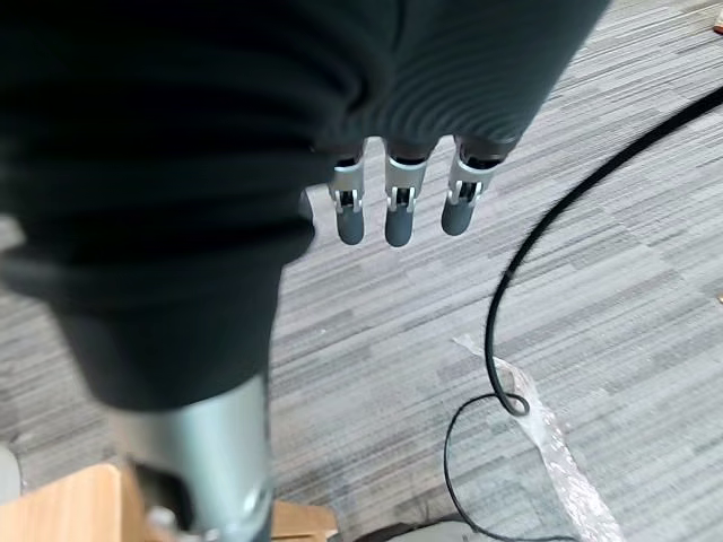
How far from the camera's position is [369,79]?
68 mm

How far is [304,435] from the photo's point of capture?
2.269 ft

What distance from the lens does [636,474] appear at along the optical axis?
571 millimetres

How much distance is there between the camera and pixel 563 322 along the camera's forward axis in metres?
0.70

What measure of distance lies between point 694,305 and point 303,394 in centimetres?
81.3

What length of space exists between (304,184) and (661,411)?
0.81 meters

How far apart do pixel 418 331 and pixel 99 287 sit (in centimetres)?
71.3

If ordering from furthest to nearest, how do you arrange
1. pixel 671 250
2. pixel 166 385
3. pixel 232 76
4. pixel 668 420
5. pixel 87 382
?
pixel 671 250 > pixel 668 420 > pixel 166 385 > pixel 87 382 > pixel 232 76

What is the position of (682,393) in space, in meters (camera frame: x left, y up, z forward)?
(-0.600, -0.198, 0.610)

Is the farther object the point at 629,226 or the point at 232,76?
the point at 629,226

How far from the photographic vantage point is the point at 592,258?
2.471ft

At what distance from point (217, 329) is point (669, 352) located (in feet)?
2.77

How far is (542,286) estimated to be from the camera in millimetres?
744

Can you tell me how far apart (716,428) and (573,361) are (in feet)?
0.80

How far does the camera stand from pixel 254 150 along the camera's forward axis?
69 mm

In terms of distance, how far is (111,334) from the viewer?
0.08 m

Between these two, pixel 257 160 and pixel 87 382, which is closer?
pixel 257 160

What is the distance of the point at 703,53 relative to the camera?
97.3 cm

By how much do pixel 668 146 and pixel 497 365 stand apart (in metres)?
0.73

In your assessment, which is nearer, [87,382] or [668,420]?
[87,382]

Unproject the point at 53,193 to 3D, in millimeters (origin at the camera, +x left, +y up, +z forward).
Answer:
(56, 17, 64)

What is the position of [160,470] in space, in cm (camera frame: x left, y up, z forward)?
(5.9, -5.7, 10.5)

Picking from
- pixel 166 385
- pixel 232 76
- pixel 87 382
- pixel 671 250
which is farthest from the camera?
pixel 671 250
